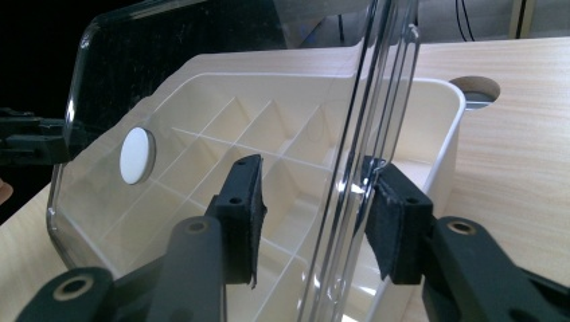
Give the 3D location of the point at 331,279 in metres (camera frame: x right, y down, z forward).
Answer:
(0.014, 0.035, 0.086)

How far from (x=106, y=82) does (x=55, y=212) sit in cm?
12.0

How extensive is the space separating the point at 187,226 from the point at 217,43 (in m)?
0.163

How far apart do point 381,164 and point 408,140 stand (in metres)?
0.154

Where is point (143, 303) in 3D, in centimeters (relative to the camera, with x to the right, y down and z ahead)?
(-2.8, 2.9, 5.8)

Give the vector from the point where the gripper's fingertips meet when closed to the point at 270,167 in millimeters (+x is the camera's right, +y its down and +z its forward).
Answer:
(-20, -2, 118)

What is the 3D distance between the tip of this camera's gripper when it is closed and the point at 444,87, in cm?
12.1

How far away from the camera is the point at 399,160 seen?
0.801ft

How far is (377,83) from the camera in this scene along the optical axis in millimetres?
81

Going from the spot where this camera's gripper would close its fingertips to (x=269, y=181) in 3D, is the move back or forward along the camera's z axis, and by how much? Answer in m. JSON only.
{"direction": "forward", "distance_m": 0.119}

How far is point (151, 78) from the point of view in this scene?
0.229 m

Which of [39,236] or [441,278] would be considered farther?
[39,236]

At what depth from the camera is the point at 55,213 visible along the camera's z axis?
0.248 metres

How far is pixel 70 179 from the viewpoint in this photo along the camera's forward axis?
0.256 m

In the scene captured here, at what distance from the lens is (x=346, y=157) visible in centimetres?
8.3

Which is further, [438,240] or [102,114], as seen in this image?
[102,114]

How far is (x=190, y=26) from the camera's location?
0.665 ft

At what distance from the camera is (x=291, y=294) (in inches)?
6.76

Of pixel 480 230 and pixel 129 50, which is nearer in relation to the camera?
pixel 480 230

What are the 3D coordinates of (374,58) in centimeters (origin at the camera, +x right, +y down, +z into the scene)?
(2.4, -2.8, 7.9)

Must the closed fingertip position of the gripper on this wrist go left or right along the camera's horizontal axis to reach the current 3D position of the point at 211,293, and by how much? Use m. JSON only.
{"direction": "left", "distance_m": 0.021}

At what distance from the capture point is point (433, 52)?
324 mm

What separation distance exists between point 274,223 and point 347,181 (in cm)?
16.9

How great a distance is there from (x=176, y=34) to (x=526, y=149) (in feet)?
0.871

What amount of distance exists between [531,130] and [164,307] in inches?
10.66

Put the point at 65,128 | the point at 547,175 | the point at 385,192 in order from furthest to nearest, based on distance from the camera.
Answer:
1. the point at 65,128
2. the point at 547,175
3. the point at 385,192

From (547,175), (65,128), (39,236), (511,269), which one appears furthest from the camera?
(39,236)
